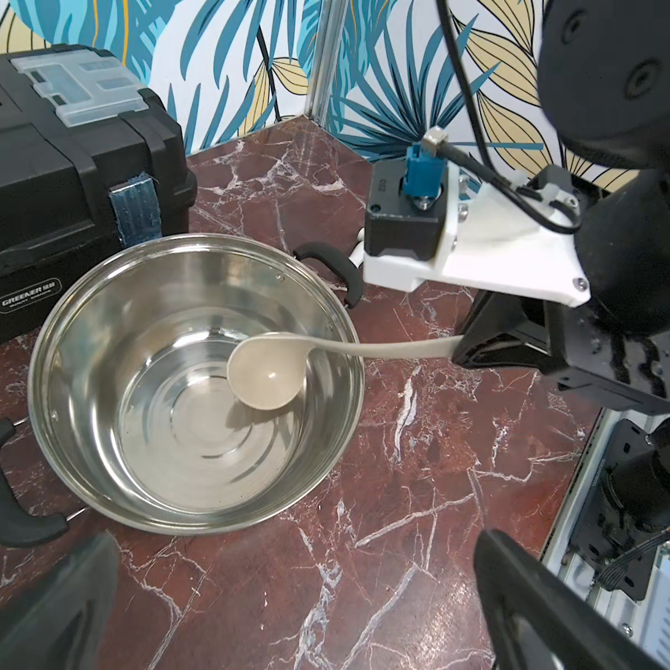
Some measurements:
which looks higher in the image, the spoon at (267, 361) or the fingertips The spoon at (267, 361).
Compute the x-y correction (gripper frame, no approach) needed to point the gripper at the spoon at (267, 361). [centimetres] 2.7 centimetres to the left, 11.1 centimetres down.
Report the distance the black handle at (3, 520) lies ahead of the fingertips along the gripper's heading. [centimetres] 8.4 centimetres.
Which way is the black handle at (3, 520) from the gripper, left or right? Left.
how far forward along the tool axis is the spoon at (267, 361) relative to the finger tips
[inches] 10.6 inches.
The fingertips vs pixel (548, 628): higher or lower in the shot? Higher.
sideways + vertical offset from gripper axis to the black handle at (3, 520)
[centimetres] 16.7 centimetres to the left, 9.8 centimetres down.
